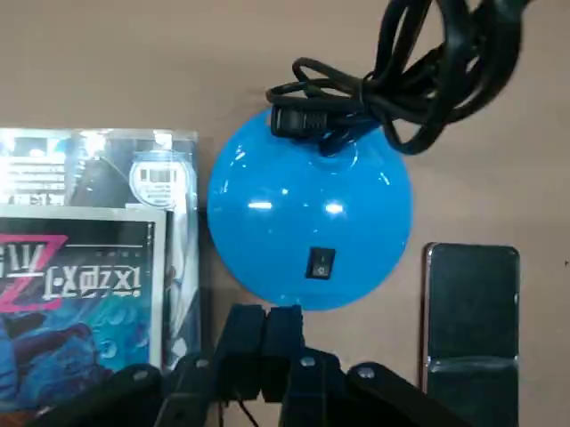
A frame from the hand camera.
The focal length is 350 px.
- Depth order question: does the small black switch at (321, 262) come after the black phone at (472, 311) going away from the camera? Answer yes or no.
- no
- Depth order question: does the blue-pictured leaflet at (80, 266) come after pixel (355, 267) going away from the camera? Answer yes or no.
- no
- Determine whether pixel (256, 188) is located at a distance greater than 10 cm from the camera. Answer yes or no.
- yes
